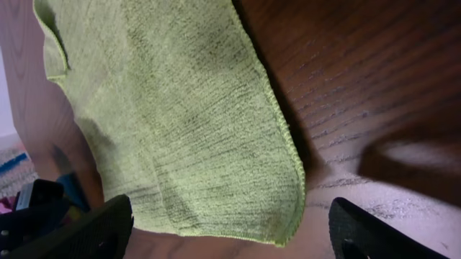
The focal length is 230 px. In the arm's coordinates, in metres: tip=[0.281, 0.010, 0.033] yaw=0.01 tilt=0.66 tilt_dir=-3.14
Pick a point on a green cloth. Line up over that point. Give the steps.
Green cloth: at (154, 67)
Spot straight below the gripper: (278, 167)
Gap right in the picture ~ -0.110 m
Gap up in the picture ~ 0.041 m
Picture right, in the arm's axes = (cos(yaw), sin(yaw)) = (cos(0.01), sin(0.01)) = (1.000, 0.010)
Picture up, in the arm's axes = (-sin(yaw), cos(yaw)) = (-0.010, 1.000)
Move = gap right * picture right + gap up * picture up = -0.110 * (1.000, 0.010) + 0.041 * (-0.010, 1.000) = (-0.110, 0.040) m
Target = tip + move = (0.281, 0.010) + (-0.110, 0.040) = (0.171, 0.050) m
Distance to move = sqrt((-0.110)**2 + 0.040**2) = 0.117 m
Lined up already (within 0.02 m)? 0.117 >= 0.02, so no
